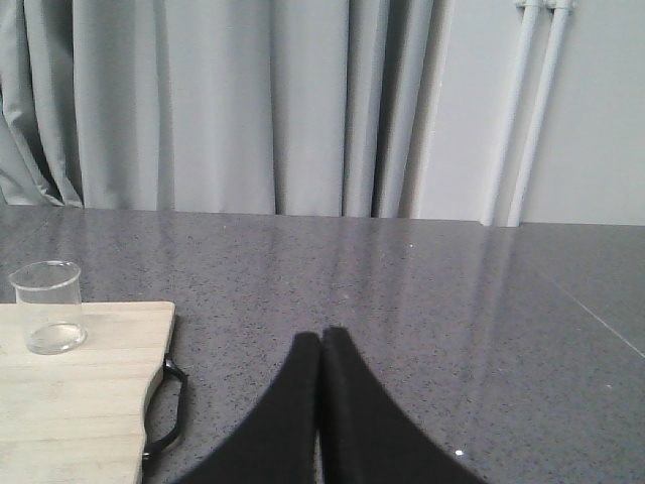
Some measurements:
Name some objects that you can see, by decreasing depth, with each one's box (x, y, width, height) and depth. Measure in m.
- gray curtain: [0, 0, 432, 217]; 0.766 m
- clear glass cup: [9, 261, 78, 94]; 0.378 m
- light wooden board: [0, 301, 174, 183]; 0.334 m
- black strap: [142, 353, 45, 113]; 0.318 m

